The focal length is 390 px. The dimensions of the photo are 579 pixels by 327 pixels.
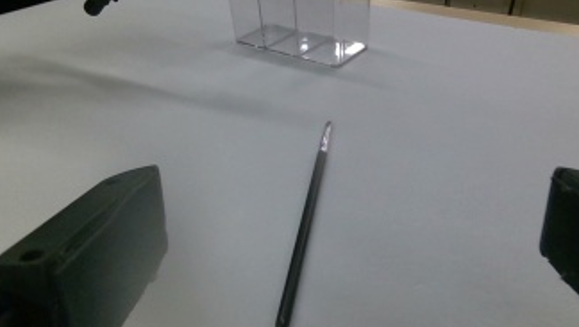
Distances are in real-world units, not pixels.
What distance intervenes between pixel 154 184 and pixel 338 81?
258mm

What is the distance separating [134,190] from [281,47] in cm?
30.9

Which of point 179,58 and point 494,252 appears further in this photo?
point 179,58

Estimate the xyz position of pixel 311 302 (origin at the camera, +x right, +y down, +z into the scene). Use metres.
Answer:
(0.010, 0.059, 0.166)

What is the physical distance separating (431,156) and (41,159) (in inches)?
9.88

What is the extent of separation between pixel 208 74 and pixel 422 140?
0.644 ft

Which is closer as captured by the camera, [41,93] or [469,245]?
[469,245]

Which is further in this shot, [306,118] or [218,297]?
[306,118]

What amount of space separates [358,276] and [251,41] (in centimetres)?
27.7

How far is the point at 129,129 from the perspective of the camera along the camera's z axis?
0.936 ft

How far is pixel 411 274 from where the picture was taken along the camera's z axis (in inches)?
6.73

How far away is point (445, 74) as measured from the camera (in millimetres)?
311

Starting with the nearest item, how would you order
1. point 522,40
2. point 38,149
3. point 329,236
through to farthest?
point 329,236 → point 38,149 → point 522,40

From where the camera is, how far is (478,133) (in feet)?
0.808

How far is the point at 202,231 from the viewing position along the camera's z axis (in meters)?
0.203

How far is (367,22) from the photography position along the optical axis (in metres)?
0.346

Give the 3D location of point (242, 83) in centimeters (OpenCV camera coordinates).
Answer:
(-3.9, -6.8, 32.8)

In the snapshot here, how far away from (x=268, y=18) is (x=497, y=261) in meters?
0.275

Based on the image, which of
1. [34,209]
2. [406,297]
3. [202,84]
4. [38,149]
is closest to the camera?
[406,297]

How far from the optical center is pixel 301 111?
284 millimetres

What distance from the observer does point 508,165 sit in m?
0.220

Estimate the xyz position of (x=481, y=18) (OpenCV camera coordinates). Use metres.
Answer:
(0.239, -0.180, 0.460)

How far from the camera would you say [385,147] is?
0.243 metres
